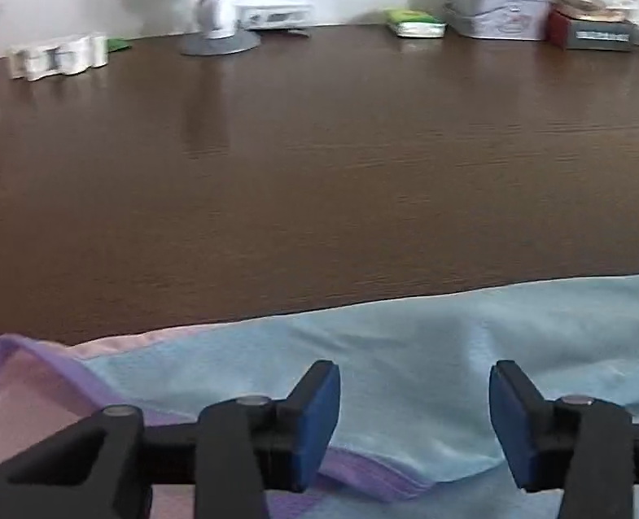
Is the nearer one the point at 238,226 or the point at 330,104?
the point at 238,226

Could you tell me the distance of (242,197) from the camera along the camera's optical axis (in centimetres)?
35.3

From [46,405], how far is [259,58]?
1.424ft

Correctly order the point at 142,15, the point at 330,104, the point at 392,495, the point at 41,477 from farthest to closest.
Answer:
the point at 142,15 → the point at 330,104 → the point at 392,495 → the point at 41,477

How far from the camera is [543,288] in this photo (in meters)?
0.263

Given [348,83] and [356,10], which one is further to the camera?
[356,10]

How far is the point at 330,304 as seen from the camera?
27.4 cm

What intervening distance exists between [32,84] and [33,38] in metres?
0.138

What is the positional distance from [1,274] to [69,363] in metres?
0.103

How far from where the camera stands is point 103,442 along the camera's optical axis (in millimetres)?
88

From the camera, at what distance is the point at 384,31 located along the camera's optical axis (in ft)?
2.109

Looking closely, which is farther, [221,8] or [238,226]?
[221,8]

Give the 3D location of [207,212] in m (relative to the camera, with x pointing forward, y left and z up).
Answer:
(0.339, 0.063, 0.025)

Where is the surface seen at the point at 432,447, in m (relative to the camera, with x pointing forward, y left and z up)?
(0.197, -0.036, -0.064)

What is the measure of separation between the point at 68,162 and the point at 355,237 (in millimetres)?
214

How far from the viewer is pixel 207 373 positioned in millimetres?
227

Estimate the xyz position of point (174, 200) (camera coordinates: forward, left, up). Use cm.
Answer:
(35.1, 8.5, 3.3)

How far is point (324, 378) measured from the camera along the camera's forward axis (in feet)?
0.412

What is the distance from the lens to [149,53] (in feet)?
1.921

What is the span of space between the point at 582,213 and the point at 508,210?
0.151 ft

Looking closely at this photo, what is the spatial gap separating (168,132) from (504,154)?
0.239 metres

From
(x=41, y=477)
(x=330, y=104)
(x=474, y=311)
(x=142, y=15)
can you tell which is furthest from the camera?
(x=142, y=15)

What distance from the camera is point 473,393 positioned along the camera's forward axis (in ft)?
0.698
